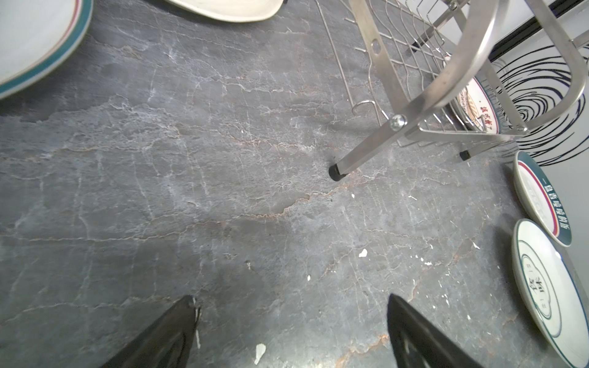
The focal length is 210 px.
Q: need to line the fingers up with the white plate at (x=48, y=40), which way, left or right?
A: Left
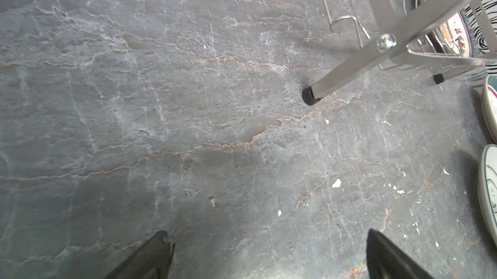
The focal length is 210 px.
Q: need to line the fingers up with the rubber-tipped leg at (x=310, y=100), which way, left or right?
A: Right
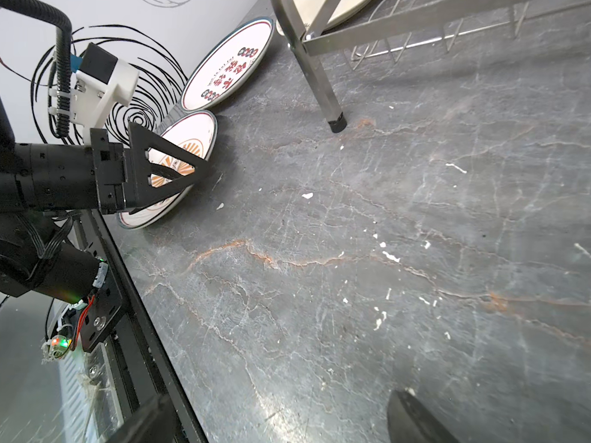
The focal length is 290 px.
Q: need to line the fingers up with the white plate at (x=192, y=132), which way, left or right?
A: Left
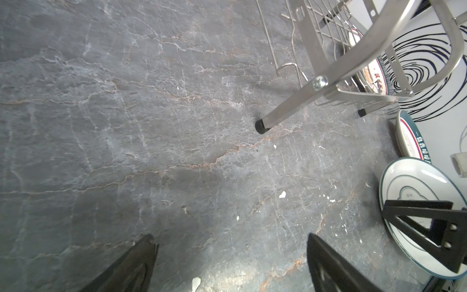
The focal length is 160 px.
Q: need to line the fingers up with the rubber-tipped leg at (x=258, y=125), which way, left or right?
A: Right
